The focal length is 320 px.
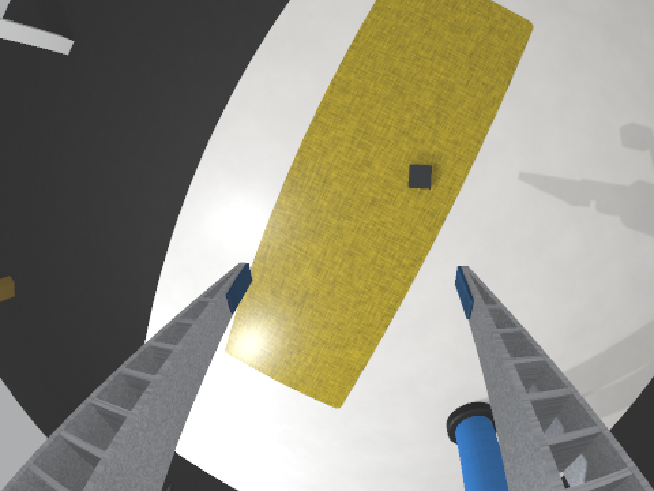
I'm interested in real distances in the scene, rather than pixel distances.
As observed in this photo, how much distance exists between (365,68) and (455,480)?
73.0cm

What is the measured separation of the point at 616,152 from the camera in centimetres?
31.6

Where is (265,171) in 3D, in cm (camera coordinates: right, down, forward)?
(-8.7, -10.2, 43.3)

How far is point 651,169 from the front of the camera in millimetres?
302

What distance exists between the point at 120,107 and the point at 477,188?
1.71 meters

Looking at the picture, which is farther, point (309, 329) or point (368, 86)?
point (309, 329)

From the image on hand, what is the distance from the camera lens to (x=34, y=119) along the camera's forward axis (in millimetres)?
1523

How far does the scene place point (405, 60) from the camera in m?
0.36

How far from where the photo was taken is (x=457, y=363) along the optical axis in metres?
0.43

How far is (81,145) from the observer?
4.706 ft

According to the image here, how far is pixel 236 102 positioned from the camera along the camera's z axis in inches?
16.65

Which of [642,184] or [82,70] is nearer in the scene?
[642,184]

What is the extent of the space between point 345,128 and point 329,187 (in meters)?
0.08

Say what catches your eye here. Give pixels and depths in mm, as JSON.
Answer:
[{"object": "block", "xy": [420, 176], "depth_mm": 377}]

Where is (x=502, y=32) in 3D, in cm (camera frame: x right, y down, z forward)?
(22.8, -29.5, 32.4)

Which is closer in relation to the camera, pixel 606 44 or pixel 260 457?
pixel 606 44

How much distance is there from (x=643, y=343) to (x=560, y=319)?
21.9 centimetres

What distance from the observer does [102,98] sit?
1.35 m
